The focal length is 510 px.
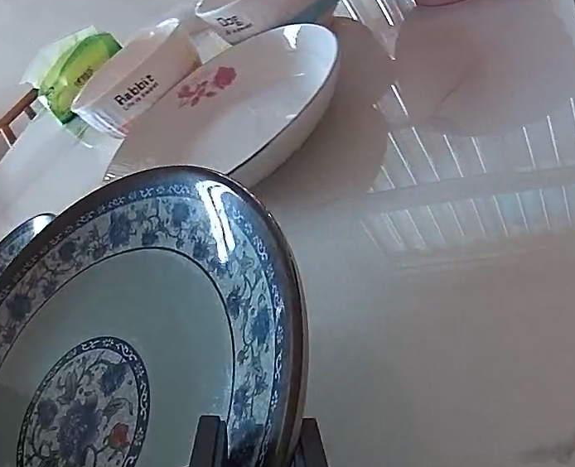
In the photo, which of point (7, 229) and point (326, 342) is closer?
point (326, 342)

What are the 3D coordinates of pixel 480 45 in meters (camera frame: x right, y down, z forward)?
(0.106, -0.106, 0.255)

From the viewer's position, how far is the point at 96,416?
0.165 metres

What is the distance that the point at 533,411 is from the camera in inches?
4.89

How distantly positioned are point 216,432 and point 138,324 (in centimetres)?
8.0

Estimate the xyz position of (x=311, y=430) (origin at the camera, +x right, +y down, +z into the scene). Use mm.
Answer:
(6, 44, 109)

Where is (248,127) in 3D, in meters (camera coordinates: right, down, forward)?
(-0.024, -0.068, 0.322)

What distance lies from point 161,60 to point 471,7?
0.714 ft

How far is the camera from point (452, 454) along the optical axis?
12.9 cm

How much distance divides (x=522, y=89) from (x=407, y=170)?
7.1cm

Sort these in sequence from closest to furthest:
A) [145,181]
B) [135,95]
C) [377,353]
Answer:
[377,353], [145,181], [135,95]

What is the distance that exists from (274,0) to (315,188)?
16.0 centimetres

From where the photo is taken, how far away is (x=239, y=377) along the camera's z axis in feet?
0.449

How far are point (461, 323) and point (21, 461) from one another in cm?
17.5

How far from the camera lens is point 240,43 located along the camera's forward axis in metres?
0.352

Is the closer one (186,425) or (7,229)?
(186,425)

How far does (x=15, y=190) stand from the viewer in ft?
1.944

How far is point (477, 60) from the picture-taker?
0.245 metres

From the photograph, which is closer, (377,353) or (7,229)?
(377,353)

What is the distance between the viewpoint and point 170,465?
13.7cm

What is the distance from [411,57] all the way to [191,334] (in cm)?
21.0

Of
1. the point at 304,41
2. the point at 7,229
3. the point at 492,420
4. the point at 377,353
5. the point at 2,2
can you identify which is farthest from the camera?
the point at 2,2

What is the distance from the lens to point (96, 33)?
645 mm
